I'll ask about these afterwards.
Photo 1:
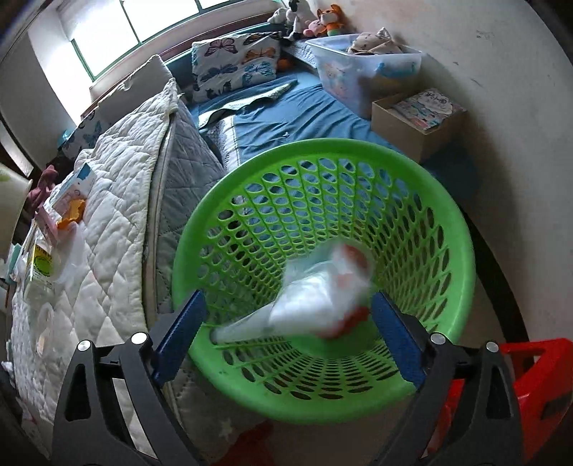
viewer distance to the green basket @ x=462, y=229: 0.147 m
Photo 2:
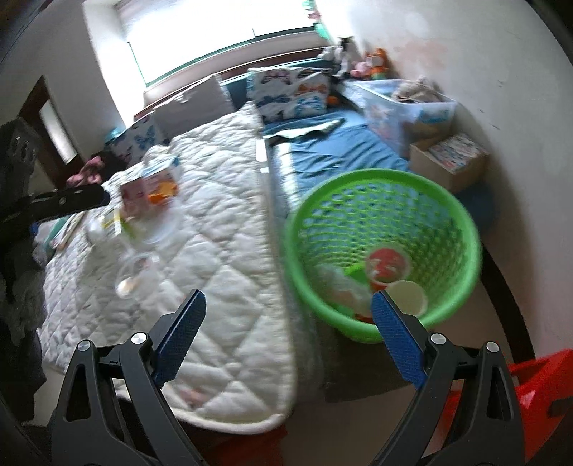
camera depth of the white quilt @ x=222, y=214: 0.300 m
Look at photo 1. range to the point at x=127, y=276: 0.154 m
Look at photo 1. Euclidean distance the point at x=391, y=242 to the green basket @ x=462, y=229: 0.133 m
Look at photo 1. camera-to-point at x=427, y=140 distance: 0.469 m
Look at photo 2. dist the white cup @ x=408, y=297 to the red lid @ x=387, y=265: 0.091 m
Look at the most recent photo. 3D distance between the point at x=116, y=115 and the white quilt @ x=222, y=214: 2.157 m
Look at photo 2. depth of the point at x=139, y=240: 0.317 m
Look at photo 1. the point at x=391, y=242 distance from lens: 0.278 m
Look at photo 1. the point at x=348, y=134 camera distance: 0.641 m
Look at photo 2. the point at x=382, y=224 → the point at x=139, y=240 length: 0.449 m
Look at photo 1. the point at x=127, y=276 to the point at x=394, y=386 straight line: 0.228 m
